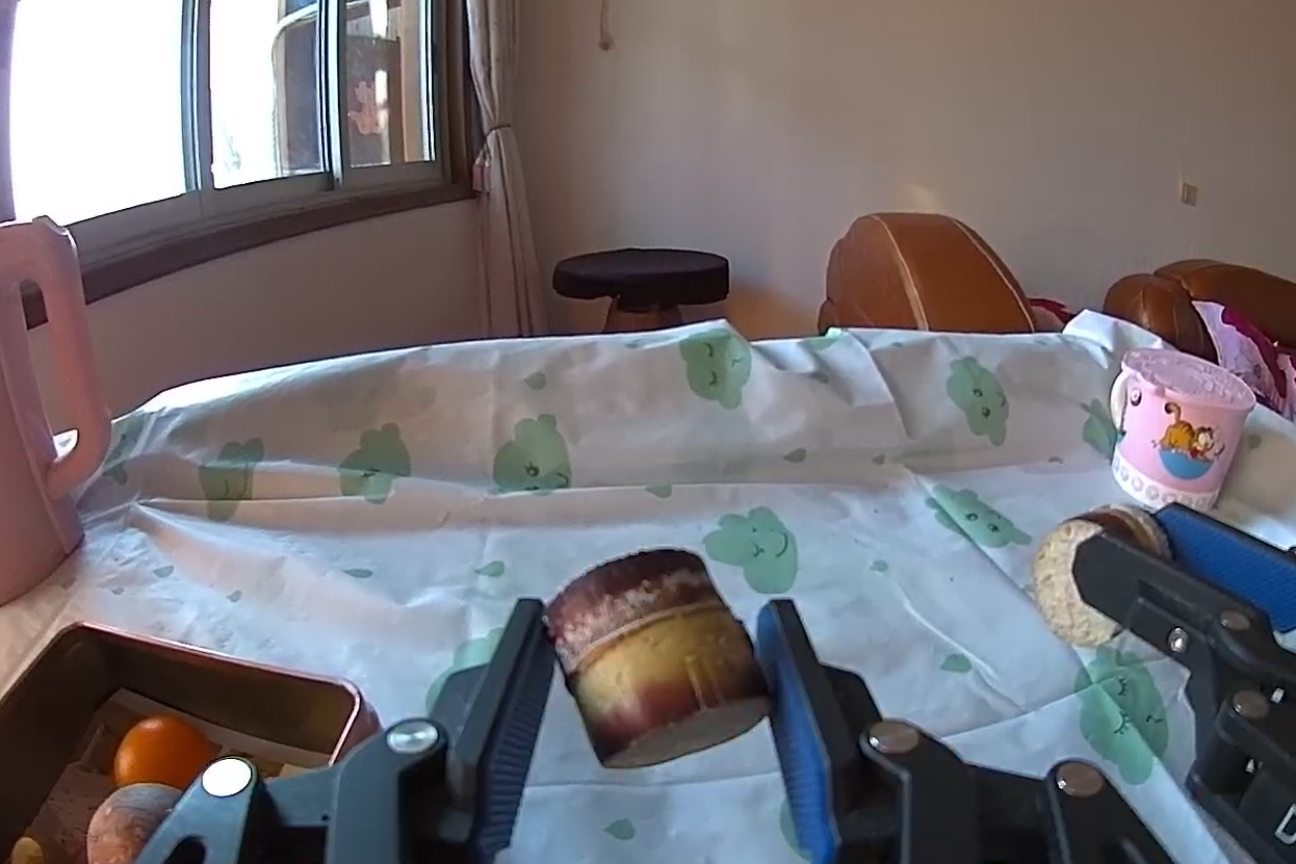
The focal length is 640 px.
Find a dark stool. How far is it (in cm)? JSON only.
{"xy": [642, 282], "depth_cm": 194.2}
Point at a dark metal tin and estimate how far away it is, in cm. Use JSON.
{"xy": [340, 703], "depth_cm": 15.8}
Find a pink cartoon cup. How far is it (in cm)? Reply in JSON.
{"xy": [1177, 443], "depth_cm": 28.9}
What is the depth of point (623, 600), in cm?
10.0
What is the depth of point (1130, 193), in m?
1.89
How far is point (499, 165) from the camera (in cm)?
206.5
